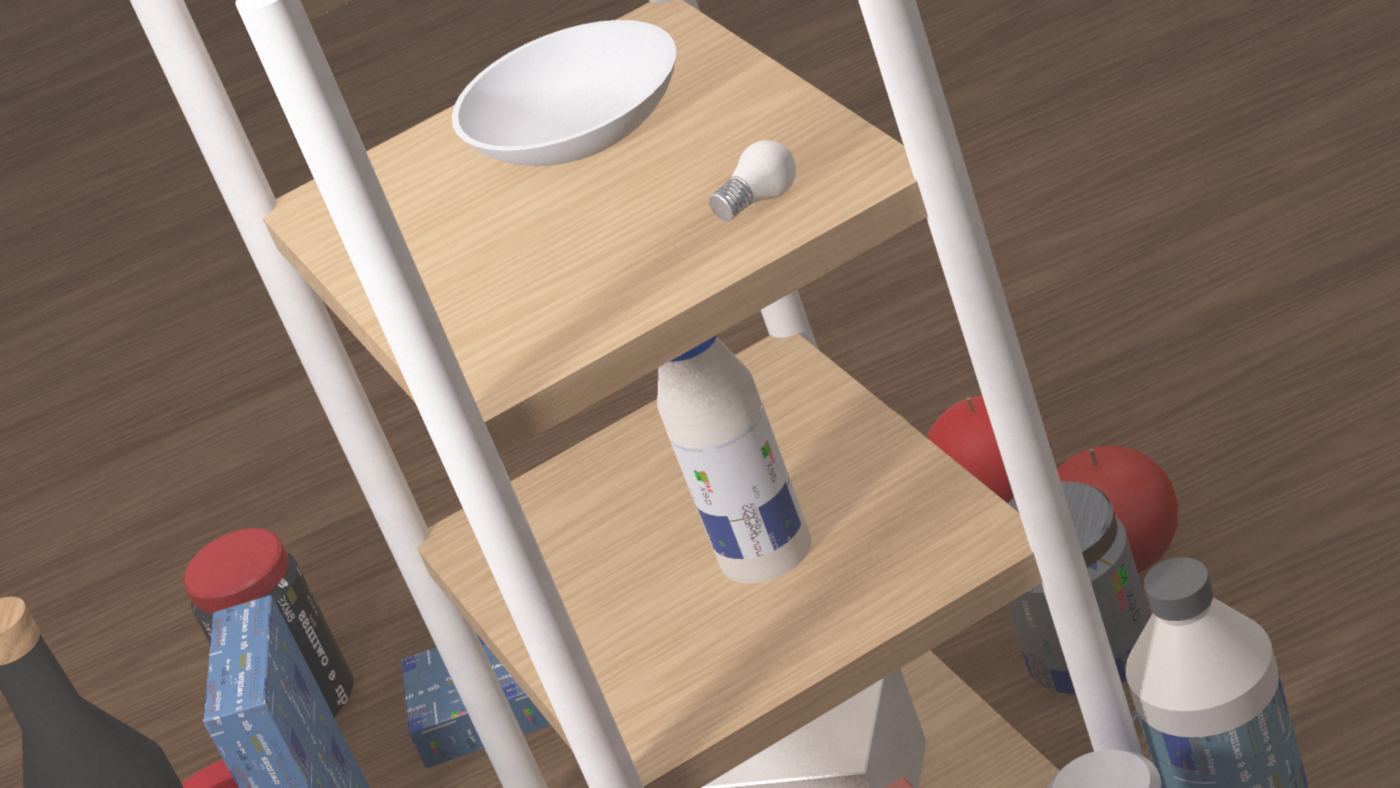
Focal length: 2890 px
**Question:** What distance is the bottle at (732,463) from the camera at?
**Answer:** Looks like 1.31 m.

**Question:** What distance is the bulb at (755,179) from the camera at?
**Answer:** Looks like 1.20 m.

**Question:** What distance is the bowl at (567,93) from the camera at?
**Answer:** Looks like 1.34 m.

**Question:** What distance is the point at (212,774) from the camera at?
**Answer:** Looks like 1.69 m.

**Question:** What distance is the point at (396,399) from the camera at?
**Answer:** Looks like 2.01 m.

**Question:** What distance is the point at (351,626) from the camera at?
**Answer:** Looks like 1.81 m.

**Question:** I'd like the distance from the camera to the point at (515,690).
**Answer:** The depth is 1.65 m.

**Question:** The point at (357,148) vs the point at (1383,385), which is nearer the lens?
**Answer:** Closer: the point at (357,148)

